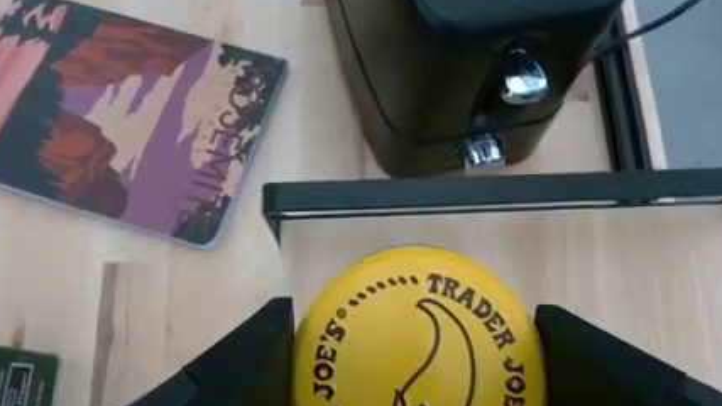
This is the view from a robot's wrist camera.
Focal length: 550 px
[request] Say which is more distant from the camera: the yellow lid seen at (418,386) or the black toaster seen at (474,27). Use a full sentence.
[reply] Of the two, the yellow lid seen at (418,386) and the black toaster seen at (474,27), the farther is the black toaster.
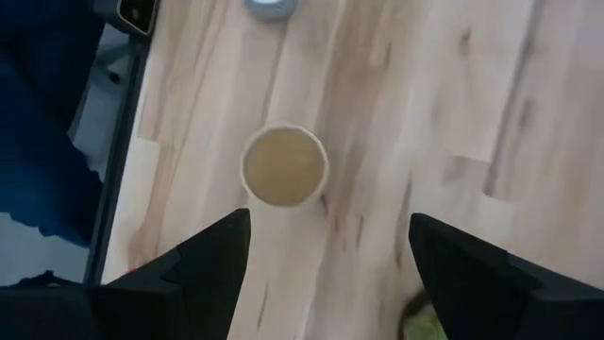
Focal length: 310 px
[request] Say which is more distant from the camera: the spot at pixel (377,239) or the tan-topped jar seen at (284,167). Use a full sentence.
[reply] Of the two, the spot at pixel (377,239) and the tan-topped jar seen at (284,167), the farther is the spot at pixel (377,239).
